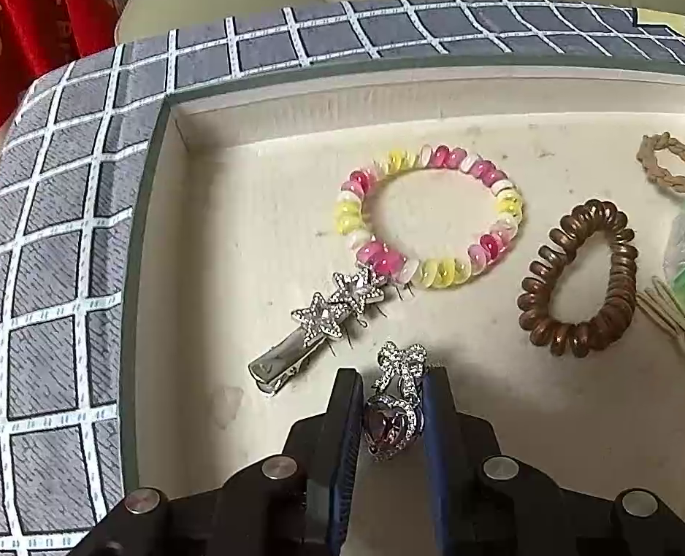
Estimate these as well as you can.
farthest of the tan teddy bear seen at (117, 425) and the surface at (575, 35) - Tan teddy bear not found
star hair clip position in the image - (316, 329)
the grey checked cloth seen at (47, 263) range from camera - 164 millimetres
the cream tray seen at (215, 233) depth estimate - 165 millimetres
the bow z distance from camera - 123 millimetres
